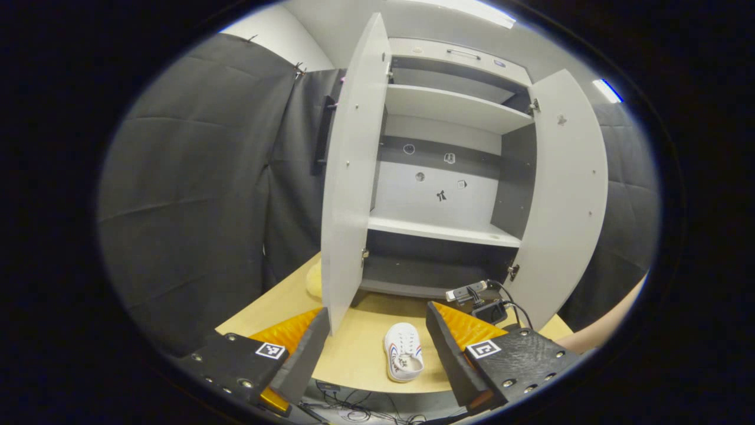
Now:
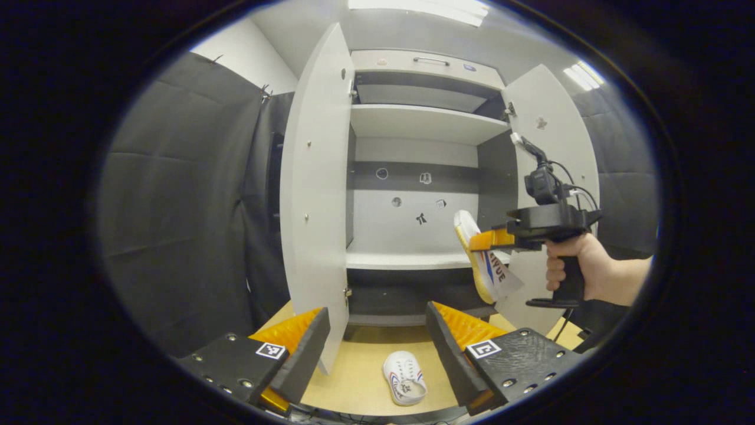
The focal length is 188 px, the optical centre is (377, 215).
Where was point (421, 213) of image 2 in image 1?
[442, 190]
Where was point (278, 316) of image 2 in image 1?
[290, 278]
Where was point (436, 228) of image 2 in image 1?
[455, 206]
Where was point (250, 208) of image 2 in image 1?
[277, 172]
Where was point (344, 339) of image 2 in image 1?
[352, 305]
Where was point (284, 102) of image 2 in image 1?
[317, 79]
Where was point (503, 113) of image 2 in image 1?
[528, 107]
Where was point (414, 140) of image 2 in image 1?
[443, 122]
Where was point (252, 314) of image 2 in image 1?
[262, 278]
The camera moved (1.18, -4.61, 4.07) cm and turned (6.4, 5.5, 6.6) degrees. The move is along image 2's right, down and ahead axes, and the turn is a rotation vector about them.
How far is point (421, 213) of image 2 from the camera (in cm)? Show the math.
Match in image 1: (442, 190)
Lens distortion: small
With the camera's turn undone = (442, 190) rotated by (-6.4, -5.5, -6.6) degrees = (420, 206)
Shift in y = 206 − 213 = -7 px, too small to triangulate
Depth by eye ≈ 74.4 cm
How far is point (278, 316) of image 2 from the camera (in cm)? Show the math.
Match in image 1: (290, 278)
Lens distortion: too large to triangulate
Depth by eye ≈ 59.2 cm
